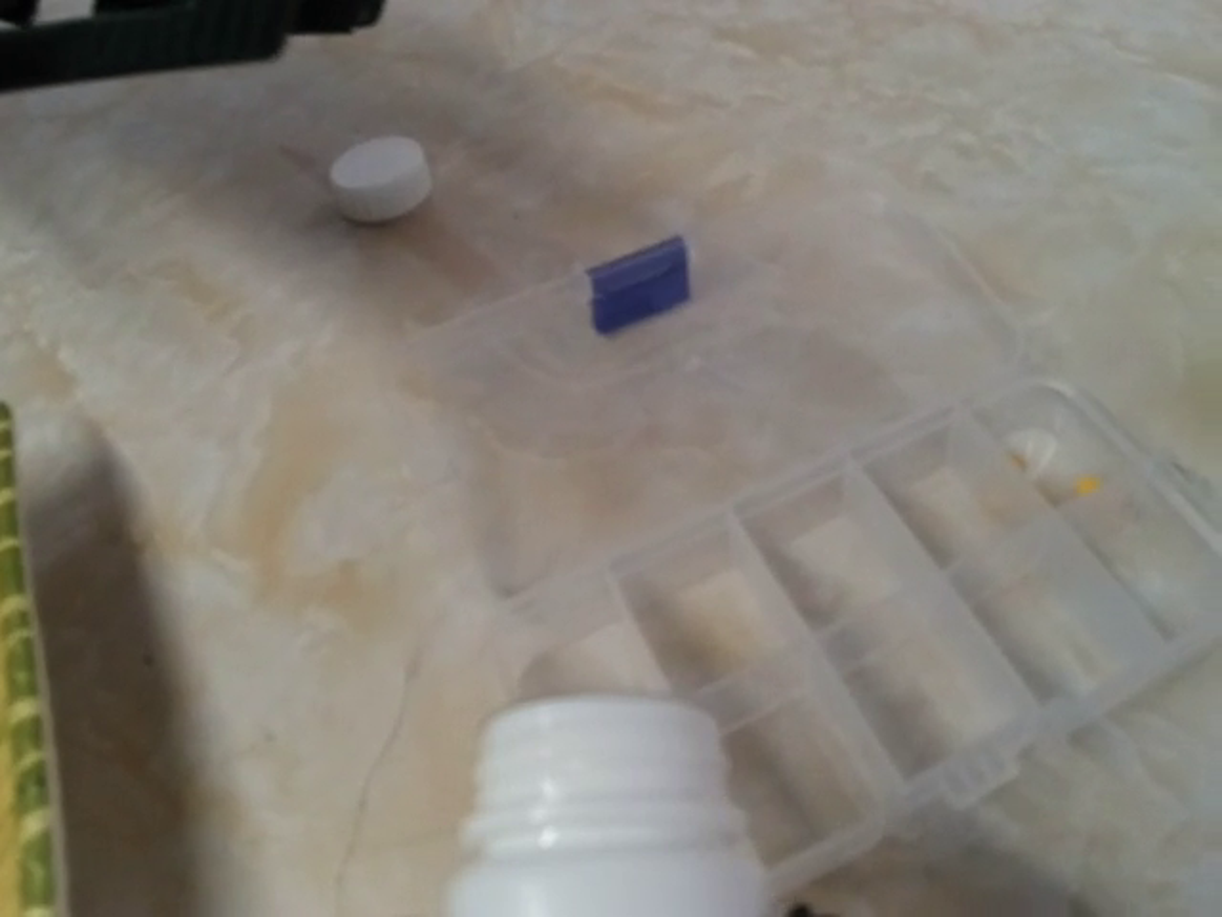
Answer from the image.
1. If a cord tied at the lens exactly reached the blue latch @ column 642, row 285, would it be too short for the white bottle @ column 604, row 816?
No.
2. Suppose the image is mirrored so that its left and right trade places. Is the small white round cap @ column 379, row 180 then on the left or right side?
Right.
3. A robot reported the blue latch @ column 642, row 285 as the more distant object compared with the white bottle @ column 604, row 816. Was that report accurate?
Yes.
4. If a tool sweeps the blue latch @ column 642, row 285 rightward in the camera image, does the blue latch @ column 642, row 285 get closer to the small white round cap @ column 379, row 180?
No.
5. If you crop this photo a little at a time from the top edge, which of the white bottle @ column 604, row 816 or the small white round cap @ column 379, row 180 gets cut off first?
The small white round cap.
